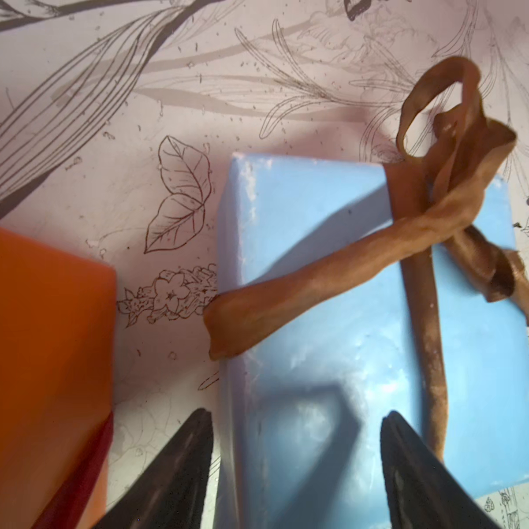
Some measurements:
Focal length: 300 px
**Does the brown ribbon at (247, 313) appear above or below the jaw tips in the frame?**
above

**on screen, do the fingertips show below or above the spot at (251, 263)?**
below

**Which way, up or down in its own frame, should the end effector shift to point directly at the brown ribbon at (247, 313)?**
up

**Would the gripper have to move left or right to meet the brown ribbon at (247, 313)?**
left

